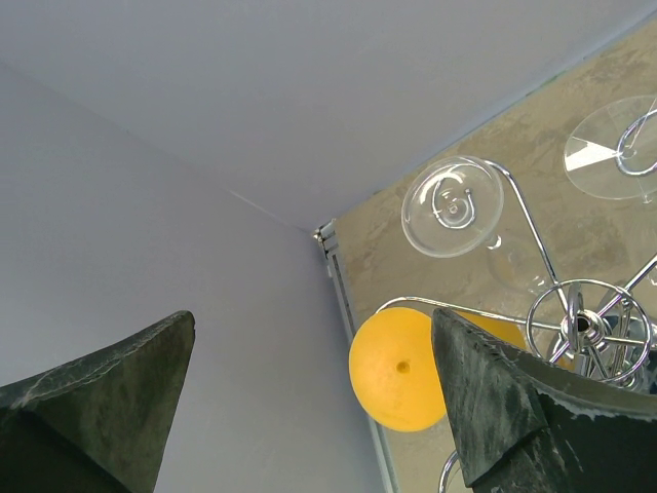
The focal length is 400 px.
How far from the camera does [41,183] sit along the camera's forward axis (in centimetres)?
41.2

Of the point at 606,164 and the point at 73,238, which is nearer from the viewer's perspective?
the point at 606,164

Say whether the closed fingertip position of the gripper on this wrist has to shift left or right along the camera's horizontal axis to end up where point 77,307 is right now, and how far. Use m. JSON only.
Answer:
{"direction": "left", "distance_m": 0.240}

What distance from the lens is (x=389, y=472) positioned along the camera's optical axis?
58.5cm

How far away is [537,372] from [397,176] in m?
0.67

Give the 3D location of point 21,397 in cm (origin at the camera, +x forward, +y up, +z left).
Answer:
(7.1, -2.7, 5.6)

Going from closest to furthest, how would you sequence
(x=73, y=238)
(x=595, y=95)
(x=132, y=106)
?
(x=73, y=238), (x=132, y=106), (x=595, y=95)

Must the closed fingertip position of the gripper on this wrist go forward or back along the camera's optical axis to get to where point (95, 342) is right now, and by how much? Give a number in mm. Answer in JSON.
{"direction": "forward", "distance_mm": 233}

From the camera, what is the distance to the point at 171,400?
0.13 metres

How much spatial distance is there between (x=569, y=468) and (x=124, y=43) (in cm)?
55.6

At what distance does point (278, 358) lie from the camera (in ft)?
1.89

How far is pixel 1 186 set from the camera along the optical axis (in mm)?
379

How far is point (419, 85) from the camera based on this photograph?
23.33 inches

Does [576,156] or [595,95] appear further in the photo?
[595,95]

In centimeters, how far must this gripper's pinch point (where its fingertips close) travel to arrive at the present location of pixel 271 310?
48.1

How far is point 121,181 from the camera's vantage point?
500 mm

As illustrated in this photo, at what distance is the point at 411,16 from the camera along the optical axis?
0.50 metres

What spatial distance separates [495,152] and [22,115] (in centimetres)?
63.1

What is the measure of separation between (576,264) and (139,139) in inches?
24.29

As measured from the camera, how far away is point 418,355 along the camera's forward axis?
24.6 centimetres

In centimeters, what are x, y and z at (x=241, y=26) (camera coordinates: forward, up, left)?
(47.2, 26.7, 11.0)

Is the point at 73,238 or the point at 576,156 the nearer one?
the point at 576,156

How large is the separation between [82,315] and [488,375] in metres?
0.40

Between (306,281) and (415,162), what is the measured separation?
291 mm

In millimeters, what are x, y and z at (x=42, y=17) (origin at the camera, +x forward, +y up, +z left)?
(421, 246, 309)

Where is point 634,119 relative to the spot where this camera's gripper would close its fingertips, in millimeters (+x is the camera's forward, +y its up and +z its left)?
(64, 95, -170)

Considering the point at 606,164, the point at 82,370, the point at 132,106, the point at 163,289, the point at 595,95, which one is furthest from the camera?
the point at 595,95
